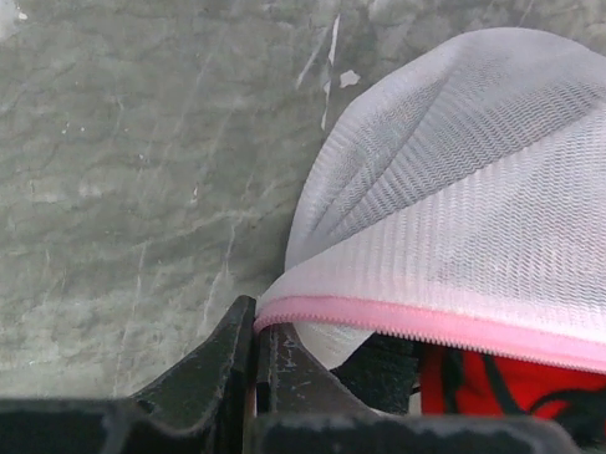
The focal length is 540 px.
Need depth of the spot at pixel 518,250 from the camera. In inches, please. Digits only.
4.7

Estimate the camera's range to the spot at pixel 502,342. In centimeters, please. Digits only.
10.8

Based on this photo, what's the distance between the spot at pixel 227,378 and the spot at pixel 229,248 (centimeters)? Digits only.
12.2

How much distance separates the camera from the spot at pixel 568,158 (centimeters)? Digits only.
13.4

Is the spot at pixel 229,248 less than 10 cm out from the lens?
no

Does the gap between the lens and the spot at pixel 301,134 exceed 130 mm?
yes

